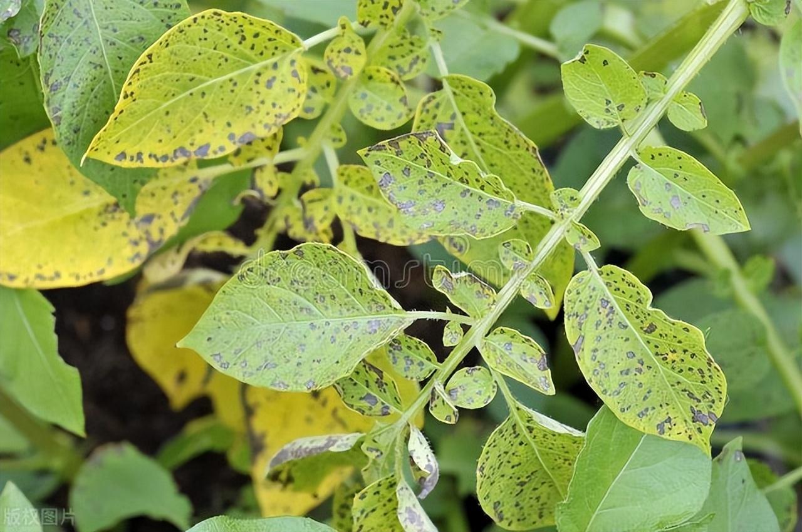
Depth check: which is nearer the camera, the small leaflet @ (684, 192) or pixel (76, 239)? Use a full sentence.
When the small leaflet @ (684, 192) and pixel (76, 239) are compared by distance to the camera, the closer is the small leaflet @ (684, 192).
Depth check: which is nearer the camera, the diseased leaf @ (296, 319) or pixel (20, 305)? Use a full sentence.
When the diseased leaf @ (296, 319) and pixel (20, 305) are compared by distance to the camera, the closer is the diseased leaf @ (296, 319).
Distance of the yellowing leaf @ (205, 91) relative to the small leaflet @ (684, 192)? Use a full sentence.
Measured point to point, the small leaflet @ (684, 192) and the yellowing leaf @ (205, 91) are 13.0 cm apart.
Find the distance between pixel (297, 373) and the diseased leaf @ (296, 319). Use a full sentence.
In the real scene, pixel (297, 373) and the diseased leaf @ (296, 319) are separated by 1.4 cm, point to point.
Find the depth of the yellowing leaf @ (205, 91). Use a full sentence.
The distance between the lens and the yellowing leaf @ (205, 91) is 31.5 cm.
Straight-line distance, pixel (20, 305) to pixel (171, 82)? Use a full sentence.
distance from pixel (20, 305) to pixel (171, 82) is roughly 9.7 cm
Tell me the distance from the viewpoint to pixel (171, 82). Use a full sentence.
The depth of pixel (171, 82) is 30.7 cm.
